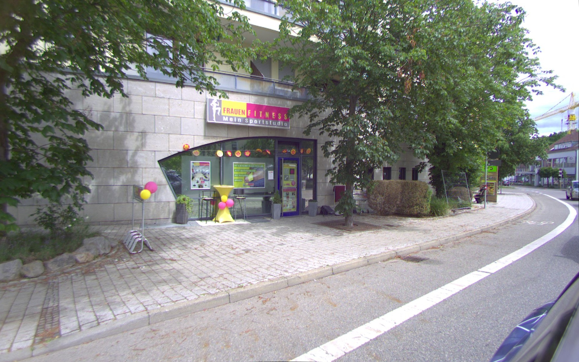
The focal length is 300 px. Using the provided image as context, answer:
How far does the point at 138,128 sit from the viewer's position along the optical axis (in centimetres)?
885

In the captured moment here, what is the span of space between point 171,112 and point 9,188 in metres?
4.94

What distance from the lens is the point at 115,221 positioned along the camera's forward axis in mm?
8710

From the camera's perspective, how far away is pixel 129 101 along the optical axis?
8761 mm

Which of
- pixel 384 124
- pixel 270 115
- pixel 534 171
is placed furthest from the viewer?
pixel 534 171

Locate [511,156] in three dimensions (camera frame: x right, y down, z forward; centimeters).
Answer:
(2323, -206, 3077)

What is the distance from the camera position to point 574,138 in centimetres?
6430

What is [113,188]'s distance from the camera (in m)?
8.68

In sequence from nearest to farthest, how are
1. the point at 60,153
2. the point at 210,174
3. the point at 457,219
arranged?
the point at 60,153, the point at 210,174, the point at 457,219

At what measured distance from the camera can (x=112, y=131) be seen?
8.62 metres

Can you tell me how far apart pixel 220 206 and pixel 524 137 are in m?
35.2

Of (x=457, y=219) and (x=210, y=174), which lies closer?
(x=210, y=174)

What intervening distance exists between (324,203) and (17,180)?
9.47 m

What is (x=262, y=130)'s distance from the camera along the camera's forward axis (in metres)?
10.6

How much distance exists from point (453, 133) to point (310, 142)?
19.4ft

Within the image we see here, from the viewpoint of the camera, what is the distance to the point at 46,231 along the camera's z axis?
20.3 ft

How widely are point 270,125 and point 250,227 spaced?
11.9 feet

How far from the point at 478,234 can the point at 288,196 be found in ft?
20.3

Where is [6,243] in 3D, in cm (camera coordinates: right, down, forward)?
(-447, 101, 478)

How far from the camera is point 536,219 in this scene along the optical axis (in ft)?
39.0

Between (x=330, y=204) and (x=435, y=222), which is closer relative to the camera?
(x=435, y=222)

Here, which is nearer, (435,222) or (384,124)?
(384,124)

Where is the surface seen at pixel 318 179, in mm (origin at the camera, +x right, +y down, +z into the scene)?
(1299, 52, 11917)
